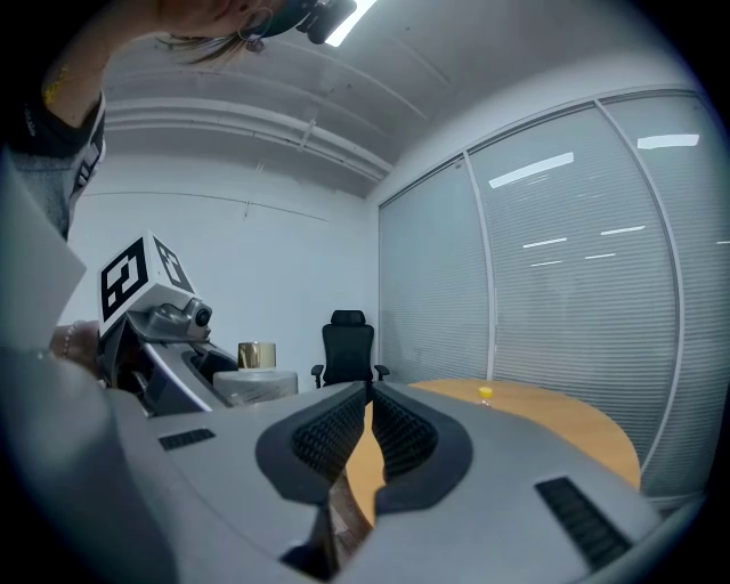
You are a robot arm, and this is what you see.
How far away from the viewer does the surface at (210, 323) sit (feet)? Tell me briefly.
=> Roughly 3.7 feet from the viewpoint.
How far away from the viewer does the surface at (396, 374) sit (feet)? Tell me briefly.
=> Roughly 5.0 feet from the viewpoint.
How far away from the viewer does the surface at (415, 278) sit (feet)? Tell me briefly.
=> Roughly 4.7 feet from the viewpoint.
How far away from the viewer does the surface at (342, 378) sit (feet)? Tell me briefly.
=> Roughly 5.1 feet from the viewpoint.
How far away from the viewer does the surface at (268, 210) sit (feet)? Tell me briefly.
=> Roughly 4.8 feet from the viewpoint.
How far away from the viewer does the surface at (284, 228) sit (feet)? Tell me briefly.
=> Roughly 5.1 feet from the viewpoint.
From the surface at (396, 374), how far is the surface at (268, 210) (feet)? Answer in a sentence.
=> The distance is about 6.6 feet.
